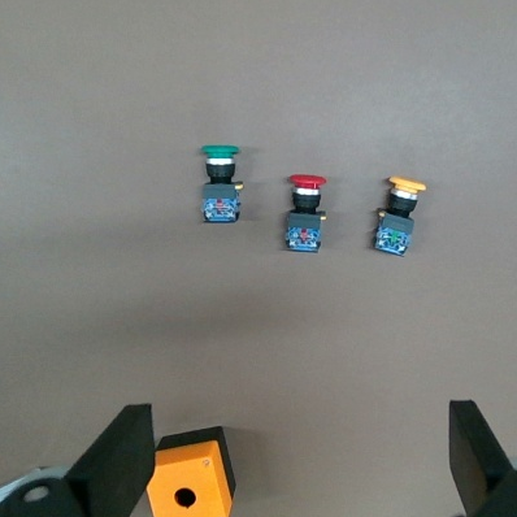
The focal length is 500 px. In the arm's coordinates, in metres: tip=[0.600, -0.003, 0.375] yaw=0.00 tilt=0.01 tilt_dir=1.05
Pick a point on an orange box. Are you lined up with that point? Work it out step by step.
Orange box: at (191, 489)
Where the gripper would land: (318, 248)
Offset right in the image ≈ -0.133 m
Offset up in the image ≈ -0.240 m
Image right, in the arm's axes = (cos(yaw), sin(yaw)) = (cos(0.00), sin(0.00)) = (1.000, 0.000)
Image up, in the arm's axes = (-sin(yaw), cos(yaw)) = (0.000, 1.000)
Move = offset right · image right + offset up · image up = -0.133 · (1.000, 0.000) + (-0.240) · (0.000, 1.000) = (-0.133, -0.240) m
New position = tip + move = (0.600, -0.003) + (-0.133, -0.240) = (0.467, -0.243) m
Distance to move = √((-0.133)² + (-0.240)²) = 0.274 m
Lined up (within 0.02 m)? 0.274 ≥ 0.02, so no
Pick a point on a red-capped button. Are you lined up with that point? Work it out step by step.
Red-capped button: at (307, 181)
Where the gripper would land: (318, 248)
Offset right in the image ≈ -0.010 m
Offset up in the image ≈ 0.070 m
Image right, in the arm's axes = (cos(yaw), sin(yaw)) = (cos(0.00), sin(0.00)) = (1.000, 0.000)
Image up, in the arm's axes = (-sin(yaw), cos(yaw)) = (0.000, 1.000)
Move = offset right · image right + offset up · image up = -0.010 · (1.000, 0.000) + 0.070 · (0.000, 1.000) = (-0.010, 0.070) m
New position = tip + move = (0.600, -0.003) + (-0.010, 0.070) = (0.590, 0.067) m
Distance to move = √((-0.010)² + 0.070²) = 0.071 m
Lined up (within 0.02 m)? 0.071 ≥ 0.02, so no
